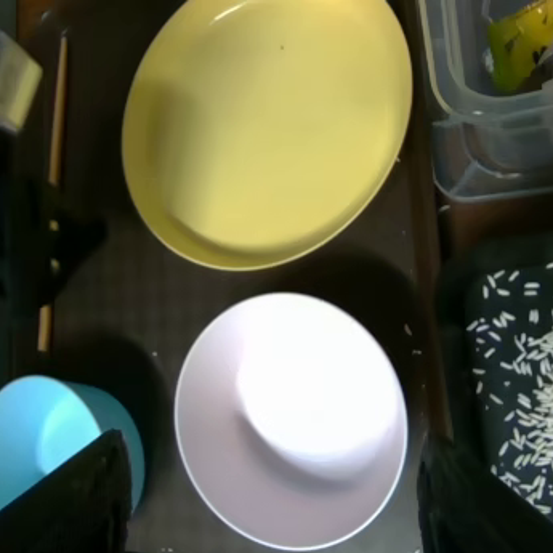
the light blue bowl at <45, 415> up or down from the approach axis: Down
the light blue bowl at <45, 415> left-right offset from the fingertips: Left 15.4 centimeters
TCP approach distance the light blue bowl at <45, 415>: 21.4 centimeters
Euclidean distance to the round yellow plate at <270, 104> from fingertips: 26.3 centimeters
